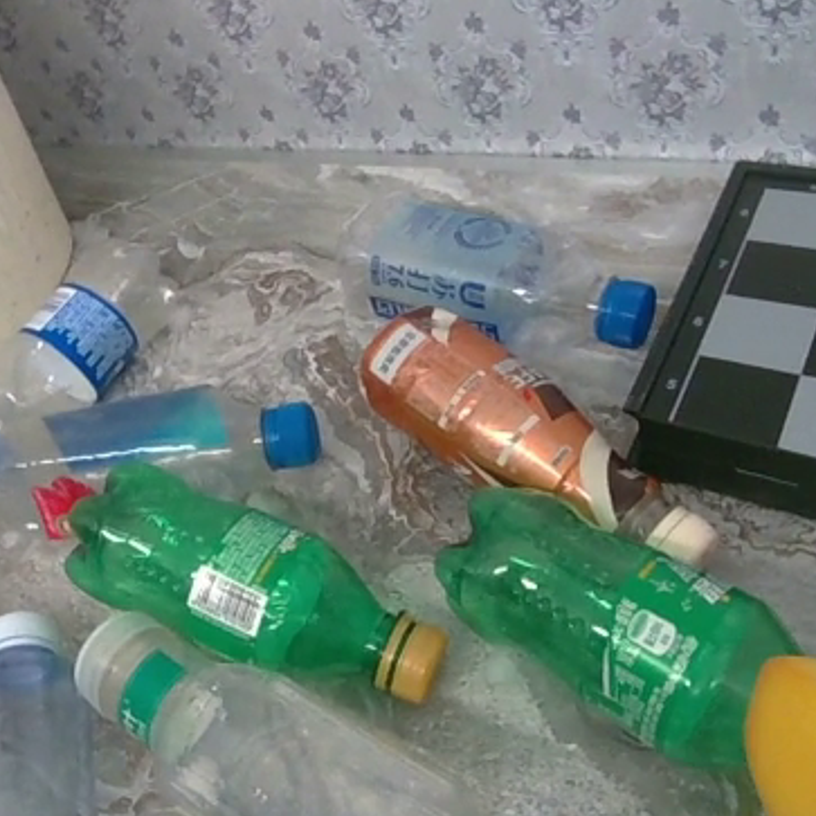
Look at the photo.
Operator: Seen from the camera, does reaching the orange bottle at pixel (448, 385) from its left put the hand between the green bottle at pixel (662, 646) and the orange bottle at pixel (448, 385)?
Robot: No.
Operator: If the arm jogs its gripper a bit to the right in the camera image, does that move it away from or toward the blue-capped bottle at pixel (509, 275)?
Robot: Toward.
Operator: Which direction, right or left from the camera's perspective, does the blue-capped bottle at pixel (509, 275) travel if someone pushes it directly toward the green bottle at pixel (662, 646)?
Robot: Right.
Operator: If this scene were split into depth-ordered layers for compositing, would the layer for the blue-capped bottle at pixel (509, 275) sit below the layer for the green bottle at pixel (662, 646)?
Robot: Yes.
